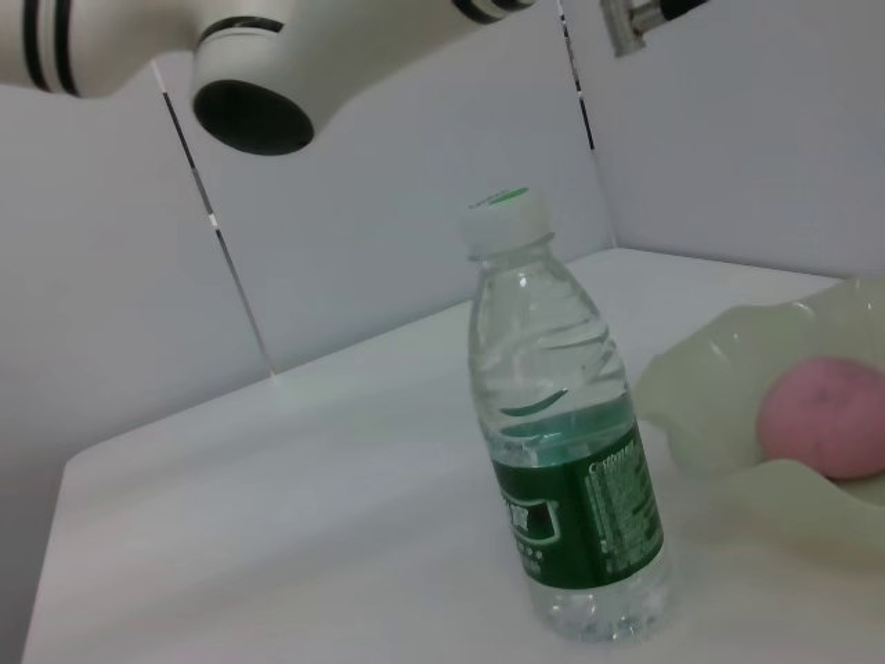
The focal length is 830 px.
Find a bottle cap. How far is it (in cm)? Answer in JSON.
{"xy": [512, 220], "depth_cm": 29.2}
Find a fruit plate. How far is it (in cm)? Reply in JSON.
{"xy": [701, 390], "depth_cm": 43.8}
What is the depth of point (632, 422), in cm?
32.0
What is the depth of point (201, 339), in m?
0.830
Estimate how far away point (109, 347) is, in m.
0.800
